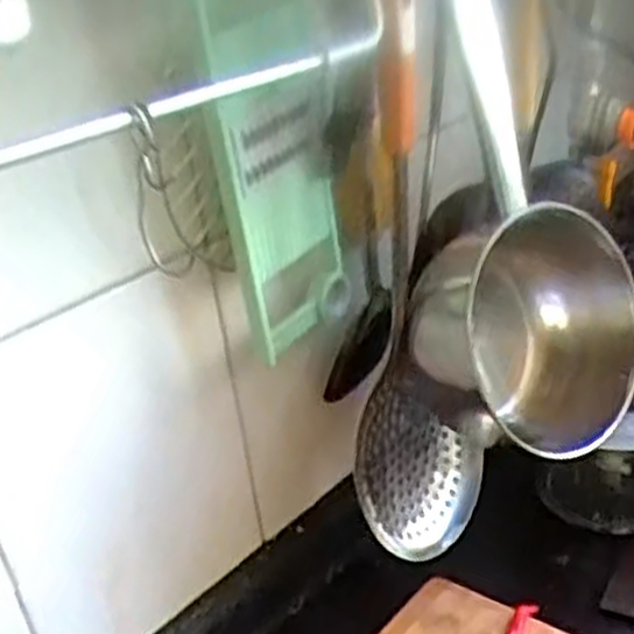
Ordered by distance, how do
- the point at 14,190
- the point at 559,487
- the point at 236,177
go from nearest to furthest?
the point at 14,190 < the point at 236,177 < the point at 559,487

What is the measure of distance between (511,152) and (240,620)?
434 mm

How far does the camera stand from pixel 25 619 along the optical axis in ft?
1.978

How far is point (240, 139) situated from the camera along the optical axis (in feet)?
1.950

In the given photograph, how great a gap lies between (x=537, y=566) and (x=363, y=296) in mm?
273

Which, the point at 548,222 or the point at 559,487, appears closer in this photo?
the point at 548,222

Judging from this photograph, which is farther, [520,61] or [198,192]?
[520,61]

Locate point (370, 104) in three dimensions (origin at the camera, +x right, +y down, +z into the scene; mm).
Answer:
(35, -136, 612)

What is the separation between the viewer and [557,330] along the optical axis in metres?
0.704

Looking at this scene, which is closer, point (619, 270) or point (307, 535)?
point (619, 270)

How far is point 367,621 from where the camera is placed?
0.804m

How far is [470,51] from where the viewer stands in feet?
2.121

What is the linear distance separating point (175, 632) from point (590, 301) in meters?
0.410

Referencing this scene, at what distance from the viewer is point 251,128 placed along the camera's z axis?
601mm

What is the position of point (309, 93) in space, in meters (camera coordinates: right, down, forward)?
(-0.004, -0.144, 0.623)

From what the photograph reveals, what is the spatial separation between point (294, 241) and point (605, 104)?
11.29 inches

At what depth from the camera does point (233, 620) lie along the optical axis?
2.506 ft

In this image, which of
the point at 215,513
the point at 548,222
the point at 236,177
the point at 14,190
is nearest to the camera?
the point at 14,190

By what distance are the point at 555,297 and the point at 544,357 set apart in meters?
0.048

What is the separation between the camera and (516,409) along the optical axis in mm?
719

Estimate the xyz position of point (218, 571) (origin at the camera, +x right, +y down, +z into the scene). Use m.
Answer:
(-0.079, 0.204, 0.743)

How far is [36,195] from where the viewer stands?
21.10 inches

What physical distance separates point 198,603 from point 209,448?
128mm
